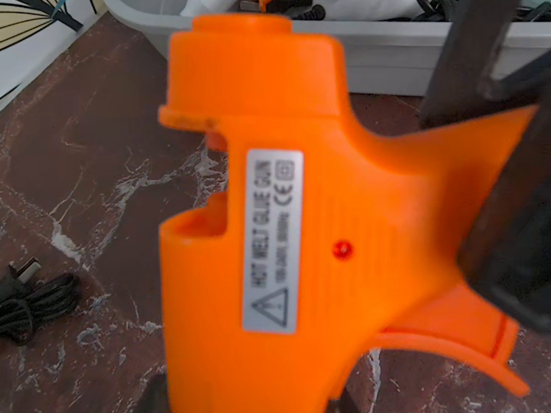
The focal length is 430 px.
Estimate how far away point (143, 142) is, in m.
0.361
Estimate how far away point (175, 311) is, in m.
0.074
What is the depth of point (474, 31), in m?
0.084
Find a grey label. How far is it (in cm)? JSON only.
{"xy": [276, 167], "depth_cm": 6.7}
